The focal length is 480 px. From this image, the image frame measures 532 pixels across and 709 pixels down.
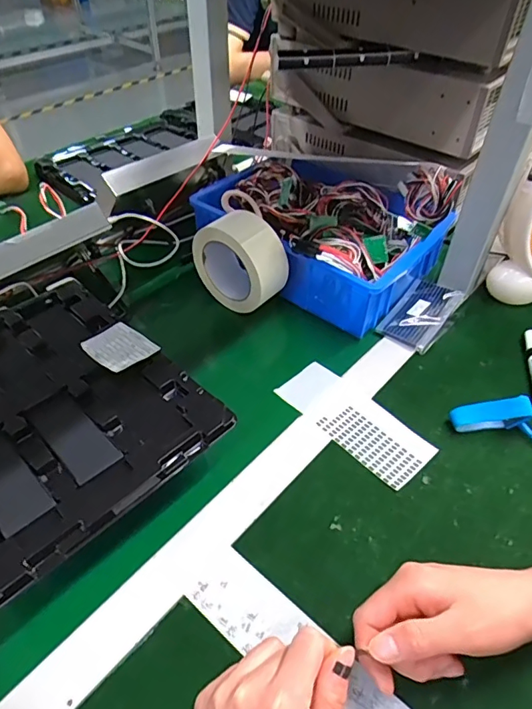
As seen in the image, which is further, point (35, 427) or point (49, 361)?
point (49, 361)

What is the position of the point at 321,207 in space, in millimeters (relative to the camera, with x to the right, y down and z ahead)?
(73, -194, 640)

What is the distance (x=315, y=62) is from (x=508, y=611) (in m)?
0.597

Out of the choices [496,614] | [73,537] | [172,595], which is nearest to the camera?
[496,614]

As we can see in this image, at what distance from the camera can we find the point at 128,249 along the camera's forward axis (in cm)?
67.1

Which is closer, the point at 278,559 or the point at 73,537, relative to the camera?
the point at 73,537

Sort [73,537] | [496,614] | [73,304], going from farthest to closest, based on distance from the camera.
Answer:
[73,304], [73,537], [496,614]

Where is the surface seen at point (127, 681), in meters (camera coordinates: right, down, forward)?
(-0.096, 0.227, 0.336)

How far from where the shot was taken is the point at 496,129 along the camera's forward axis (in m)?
0.484

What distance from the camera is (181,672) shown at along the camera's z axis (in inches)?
13.35

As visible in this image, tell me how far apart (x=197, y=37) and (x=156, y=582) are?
678 mm

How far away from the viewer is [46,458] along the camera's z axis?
38.1 cm

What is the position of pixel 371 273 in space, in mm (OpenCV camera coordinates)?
(124, -95, 566)

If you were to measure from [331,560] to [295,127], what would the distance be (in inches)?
25.54

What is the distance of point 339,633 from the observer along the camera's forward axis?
358mm

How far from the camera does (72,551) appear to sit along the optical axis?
1.101 ft

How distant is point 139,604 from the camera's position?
0.374 metres

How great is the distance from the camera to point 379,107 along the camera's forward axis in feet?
2.134

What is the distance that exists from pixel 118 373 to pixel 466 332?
40.1 cm

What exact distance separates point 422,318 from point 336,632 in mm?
361

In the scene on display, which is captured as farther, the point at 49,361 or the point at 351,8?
the point at 351,8

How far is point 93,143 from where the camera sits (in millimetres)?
887

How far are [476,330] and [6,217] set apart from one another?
0.699 m
